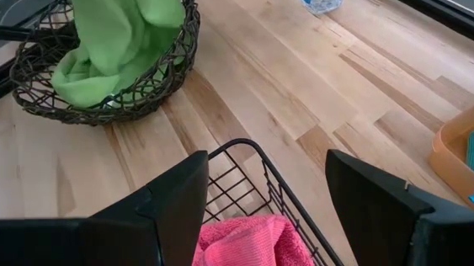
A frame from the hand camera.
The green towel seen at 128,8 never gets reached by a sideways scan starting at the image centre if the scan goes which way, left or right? right
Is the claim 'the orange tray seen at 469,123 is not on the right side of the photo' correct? no
